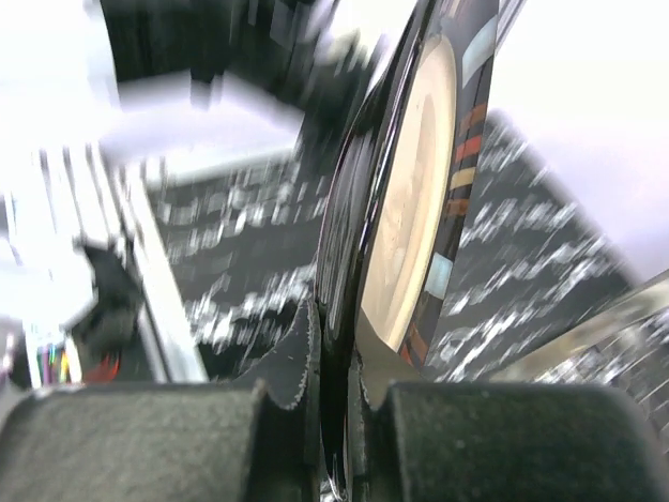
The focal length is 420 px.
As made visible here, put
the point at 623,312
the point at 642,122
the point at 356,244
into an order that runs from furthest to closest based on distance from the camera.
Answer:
the point at 642,122 → the point at 623,312 → the point at 356,244

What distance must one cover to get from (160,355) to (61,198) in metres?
0.28

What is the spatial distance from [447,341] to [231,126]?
1.643 feet

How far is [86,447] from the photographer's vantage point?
3.1cm

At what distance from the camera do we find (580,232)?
0.74 meters

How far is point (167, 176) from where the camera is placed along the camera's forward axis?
64.4cm

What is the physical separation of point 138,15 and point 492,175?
0.69 meters

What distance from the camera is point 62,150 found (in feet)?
2.05

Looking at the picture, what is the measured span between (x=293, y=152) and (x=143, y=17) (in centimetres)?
49.8

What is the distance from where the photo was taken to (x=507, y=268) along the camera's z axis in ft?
2.20

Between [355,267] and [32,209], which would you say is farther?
[32,209]

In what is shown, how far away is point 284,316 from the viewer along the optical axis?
21.96 inches

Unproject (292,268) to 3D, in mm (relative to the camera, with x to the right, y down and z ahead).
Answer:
(-59, 24, 597)

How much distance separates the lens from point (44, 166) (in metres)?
0.61

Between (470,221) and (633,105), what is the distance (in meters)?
0.30

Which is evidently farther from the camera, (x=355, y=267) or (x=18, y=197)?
(x=18, y=197)

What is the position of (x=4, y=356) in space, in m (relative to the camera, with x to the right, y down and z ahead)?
(-0.367, 0.118, 0.465)

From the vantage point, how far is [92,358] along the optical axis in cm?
46.4

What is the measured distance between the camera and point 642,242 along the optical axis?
682mm

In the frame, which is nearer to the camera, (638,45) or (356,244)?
(356,244)

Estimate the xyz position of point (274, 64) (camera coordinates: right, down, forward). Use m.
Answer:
(-0.042, -0.130, 0.293)

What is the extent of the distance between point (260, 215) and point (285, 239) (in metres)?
0.06

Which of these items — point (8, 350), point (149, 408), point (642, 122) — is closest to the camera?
point (149, 408)
